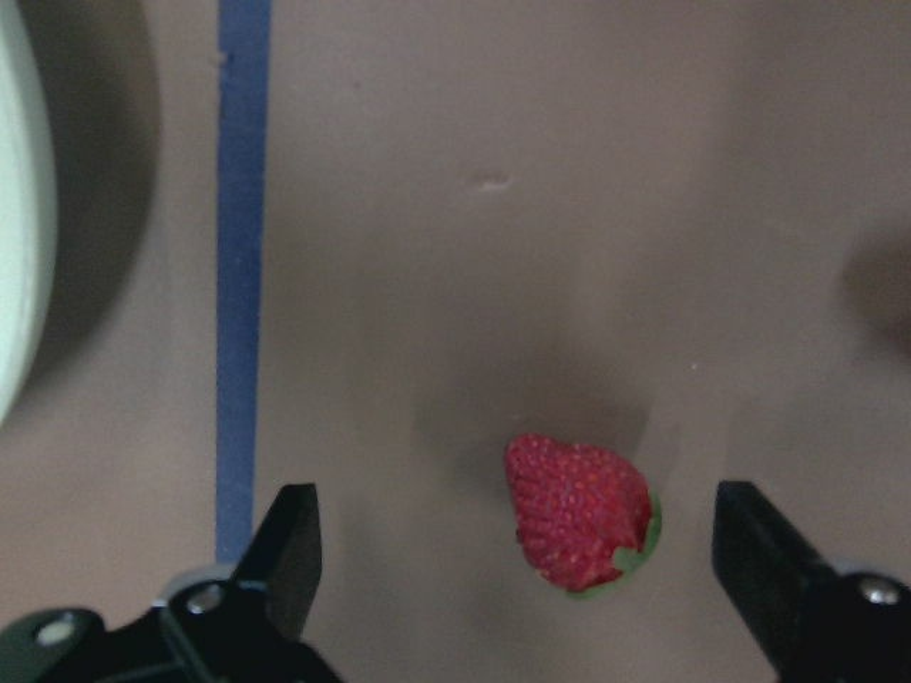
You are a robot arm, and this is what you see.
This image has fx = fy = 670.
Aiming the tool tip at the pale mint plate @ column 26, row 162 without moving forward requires 3 in left and 3 in up.
